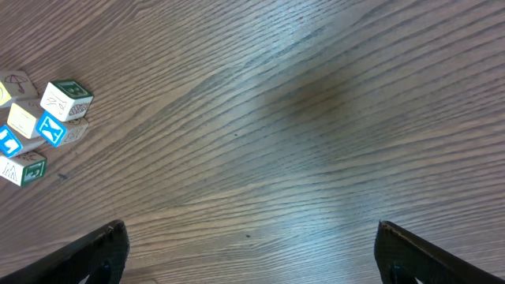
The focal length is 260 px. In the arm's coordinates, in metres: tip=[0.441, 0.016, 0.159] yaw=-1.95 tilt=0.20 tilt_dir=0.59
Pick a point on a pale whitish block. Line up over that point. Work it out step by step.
Pale whitish block: at (18, 90)
Spot straight below the gripper: (279, 125)
Error right in the picture ≈ -0.280 m
Error up in the picture ≈ 0.030 m
Picture right, in the arm's axes = (cos(yaw), sin(yaw)) = (cos(-1.95), sin(-1.95)) = (-0.370, -0.929)
Picture up, in the arm's axes = (-sin(yaw), cos(yaw)) = (0.929, -0.370)
Move = error right × picture right + error up × picture up = -0.280 × (-0.370, -0.929) + 0.030 × (0.929, -0.370) = (0.131, 0.249) m
Goal = tip + move = (0.441, 0.016) + (0.131, 0.249) = (0.572, 0.265) m
Distance to move = √(0.131² + 0.249²) = 0.281 m
Lined up before the move (within 0.02 m)? 0.281 ≥ 0.02, so no
